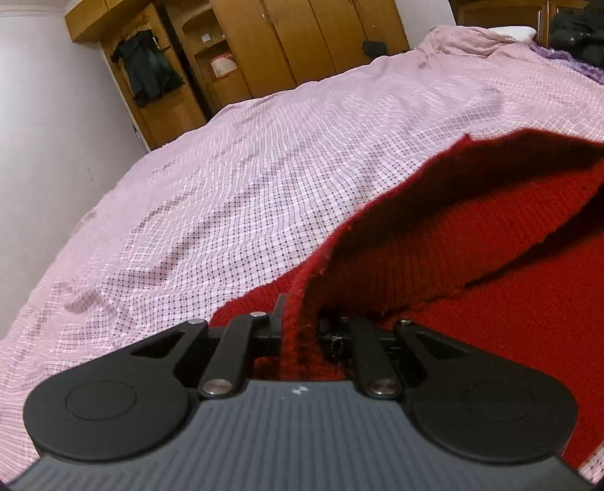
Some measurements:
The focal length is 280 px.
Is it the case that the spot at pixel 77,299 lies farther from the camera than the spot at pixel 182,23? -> No.
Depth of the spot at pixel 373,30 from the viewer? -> 2.12m.
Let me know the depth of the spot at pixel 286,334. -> 0.09m.
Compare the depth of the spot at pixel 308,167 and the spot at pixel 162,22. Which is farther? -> The spot at pixel 162,22.
